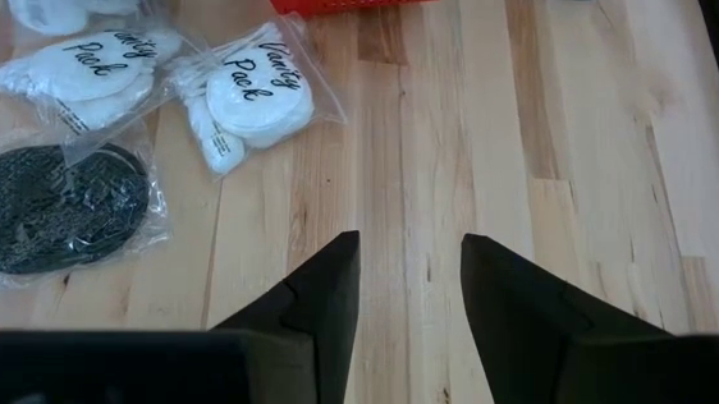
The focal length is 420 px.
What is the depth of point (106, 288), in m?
0.23
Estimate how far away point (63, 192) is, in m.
0.23
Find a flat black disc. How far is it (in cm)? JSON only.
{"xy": [53, 205], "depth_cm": 23.0}
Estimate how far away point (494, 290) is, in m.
0.08
